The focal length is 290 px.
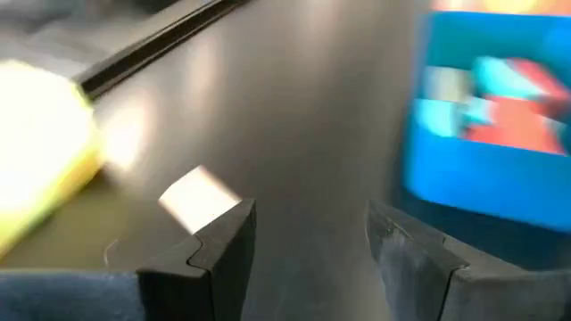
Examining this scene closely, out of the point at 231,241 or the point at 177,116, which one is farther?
the point at 177,116

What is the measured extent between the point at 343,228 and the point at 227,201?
9.0 centimetres

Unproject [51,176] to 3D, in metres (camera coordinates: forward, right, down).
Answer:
(0.225, -0.185, 0.011)

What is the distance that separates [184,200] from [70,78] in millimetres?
260

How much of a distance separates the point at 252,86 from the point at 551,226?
0.290 meters

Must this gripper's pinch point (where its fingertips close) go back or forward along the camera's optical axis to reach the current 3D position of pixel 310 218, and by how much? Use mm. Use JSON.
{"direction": "forward", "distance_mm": 97}

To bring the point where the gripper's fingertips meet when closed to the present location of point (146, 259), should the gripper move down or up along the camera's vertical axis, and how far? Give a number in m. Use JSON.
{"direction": "down", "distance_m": 0.047}

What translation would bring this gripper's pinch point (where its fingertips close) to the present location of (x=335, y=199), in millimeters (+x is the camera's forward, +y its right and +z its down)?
(107, 25, 8)

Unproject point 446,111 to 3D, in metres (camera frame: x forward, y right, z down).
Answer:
(0.245, 0.135, -0.044)

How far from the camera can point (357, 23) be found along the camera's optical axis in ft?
1.410

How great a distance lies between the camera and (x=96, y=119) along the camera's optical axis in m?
0.316

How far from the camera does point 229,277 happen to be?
2.77 inches

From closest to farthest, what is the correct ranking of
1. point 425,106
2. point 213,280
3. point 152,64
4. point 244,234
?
point 213,280 < point 244,234 < point 425,106 < point 152,64

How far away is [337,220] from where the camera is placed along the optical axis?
203 millimetres

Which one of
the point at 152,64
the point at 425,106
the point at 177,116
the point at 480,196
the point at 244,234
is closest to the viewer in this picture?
the point at 244,234

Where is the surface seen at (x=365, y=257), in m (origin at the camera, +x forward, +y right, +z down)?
(0.183, 0.049, 0.060)

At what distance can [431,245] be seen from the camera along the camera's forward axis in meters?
0.069

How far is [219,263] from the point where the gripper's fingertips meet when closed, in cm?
5.3

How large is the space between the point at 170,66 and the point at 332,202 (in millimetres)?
303

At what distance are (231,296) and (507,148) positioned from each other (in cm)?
15.3

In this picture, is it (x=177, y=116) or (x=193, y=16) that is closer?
(x=177, y=116)

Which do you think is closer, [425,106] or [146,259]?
[146,259]

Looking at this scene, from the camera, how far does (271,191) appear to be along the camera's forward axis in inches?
8.91

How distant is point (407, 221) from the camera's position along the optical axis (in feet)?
0.279

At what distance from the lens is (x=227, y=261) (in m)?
0.068

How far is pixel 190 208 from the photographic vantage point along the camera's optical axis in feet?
0.729

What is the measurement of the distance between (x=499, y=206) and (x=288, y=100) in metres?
0.206
